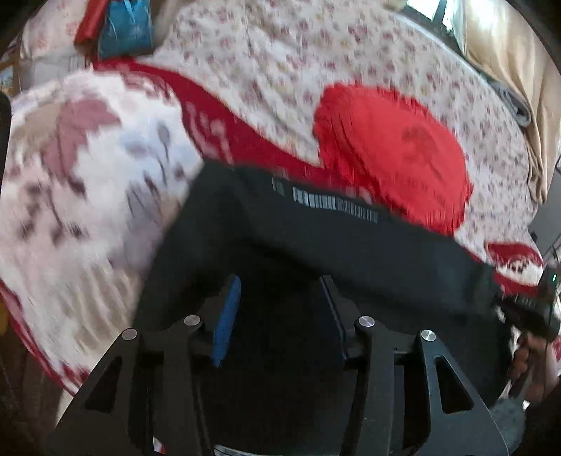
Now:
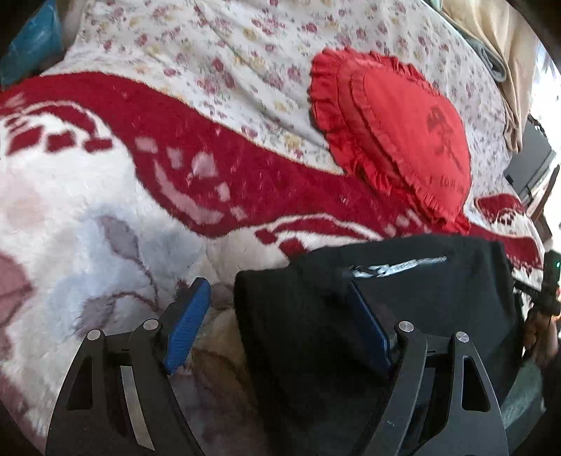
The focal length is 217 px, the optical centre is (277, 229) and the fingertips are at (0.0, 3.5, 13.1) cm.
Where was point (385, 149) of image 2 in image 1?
[355, 150]
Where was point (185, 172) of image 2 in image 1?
[207, 129]
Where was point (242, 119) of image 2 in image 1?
[260, 120]
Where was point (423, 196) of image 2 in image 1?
[386, 188]
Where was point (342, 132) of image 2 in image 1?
[329, 140]
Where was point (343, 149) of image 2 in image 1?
[328, 152]
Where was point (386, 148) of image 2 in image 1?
[356, 149]
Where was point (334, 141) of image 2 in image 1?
[323, 147]
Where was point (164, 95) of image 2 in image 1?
[214, 96]
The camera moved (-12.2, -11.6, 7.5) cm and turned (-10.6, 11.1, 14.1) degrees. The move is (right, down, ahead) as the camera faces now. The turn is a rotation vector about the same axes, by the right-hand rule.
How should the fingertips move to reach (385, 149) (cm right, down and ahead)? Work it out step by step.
Match in image 1: (355, 150)
Lens distortion: too large to triangulate
Estimated depth: about 25.3 cm
Right of the camera: about 14.6 cm
Down from the camera: about -10.9 cm
Offset = (right, down, depth) - fingertips = (14.6, -10.9, 25.3) - (0.0, 3.5, 13.1) = (14.6, -14.4, 12.2) cm
Between the fingers? no
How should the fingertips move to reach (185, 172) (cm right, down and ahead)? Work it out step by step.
Match in image 1: (207, 129)
Lens distortion: too large to triangulate
Estimated depth: about 15.6 cm
Right of the camera: about -7.3 cm
Down from the camera: about -4.5 cm
Offset = (right, down, depth) - fingertips = (-7.3, -4.5, 15.6) - (0.0, 3.5, 13.1) = (-7.3, -8.0, 2.5) cm
Between the fingers? no
